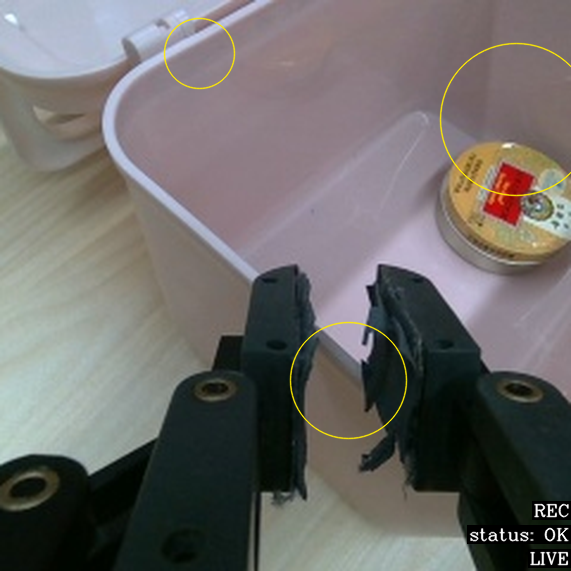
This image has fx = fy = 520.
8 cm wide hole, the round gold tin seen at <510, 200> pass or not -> Yes.
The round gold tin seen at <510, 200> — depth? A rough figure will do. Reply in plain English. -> By my estimate, the round gold tin seen at <510, 200> is 26 cm from the camera.
